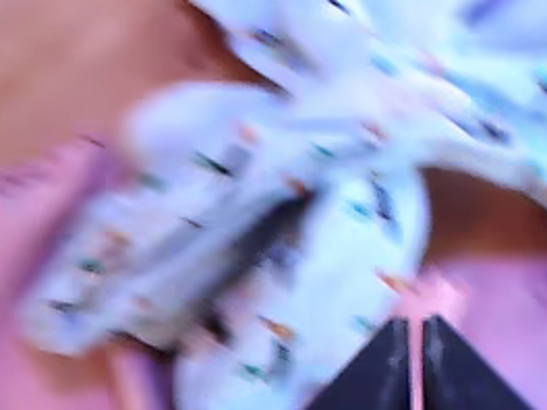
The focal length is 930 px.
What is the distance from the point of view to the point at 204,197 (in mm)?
307

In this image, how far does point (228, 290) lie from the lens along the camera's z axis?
0.314m

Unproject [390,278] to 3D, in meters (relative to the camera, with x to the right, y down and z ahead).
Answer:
(0.037, 0.024, 0.300)

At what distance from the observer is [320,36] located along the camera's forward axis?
1.150 feet

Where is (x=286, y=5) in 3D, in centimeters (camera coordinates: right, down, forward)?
(0.5, -8.1, 37.7)

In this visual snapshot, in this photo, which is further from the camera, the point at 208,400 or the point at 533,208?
the point at 533,208

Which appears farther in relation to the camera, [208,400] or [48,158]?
[48,158]

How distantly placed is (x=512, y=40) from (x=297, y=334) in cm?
15.9

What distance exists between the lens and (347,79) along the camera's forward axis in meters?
0.333

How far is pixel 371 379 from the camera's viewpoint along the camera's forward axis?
0.363ft

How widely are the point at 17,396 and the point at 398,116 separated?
0.163 m

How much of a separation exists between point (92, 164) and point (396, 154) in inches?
4.91

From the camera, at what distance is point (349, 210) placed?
29.3cm

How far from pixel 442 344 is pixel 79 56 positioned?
0.330 m

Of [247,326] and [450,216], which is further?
[450,216]

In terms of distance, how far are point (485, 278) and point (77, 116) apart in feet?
0.602

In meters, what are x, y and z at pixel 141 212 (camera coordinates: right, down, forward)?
(-0.043, 0.002, 0.321)

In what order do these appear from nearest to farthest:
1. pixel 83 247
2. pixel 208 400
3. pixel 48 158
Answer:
pixel 208 400
pixel 83 247
pixel 48 158

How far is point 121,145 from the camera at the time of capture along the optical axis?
39.7cm

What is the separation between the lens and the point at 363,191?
0.299 metres

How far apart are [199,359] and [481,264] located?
4.49 inches

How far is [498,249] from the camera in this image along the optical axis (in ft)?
1.169

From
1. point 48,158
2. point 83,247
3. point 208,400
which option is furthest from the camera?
point 48,158
